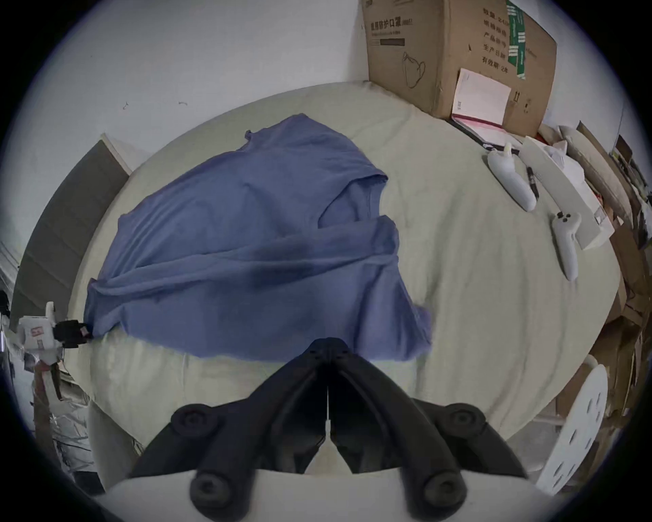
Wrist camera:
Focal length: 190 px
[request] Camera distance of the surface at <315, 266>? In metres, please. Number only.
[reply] 0.19
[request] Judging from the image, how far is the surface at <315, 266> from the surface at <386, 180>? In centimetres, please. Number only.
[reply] 15
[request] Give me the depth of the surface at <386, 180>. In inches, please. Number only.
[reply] 9
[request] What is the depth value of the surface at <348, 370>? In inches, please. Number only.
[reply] 3
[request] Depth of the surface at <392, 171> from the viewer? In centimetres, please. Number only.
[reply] 25
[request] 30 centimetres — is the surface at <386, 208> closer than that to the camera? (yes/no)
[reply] yes
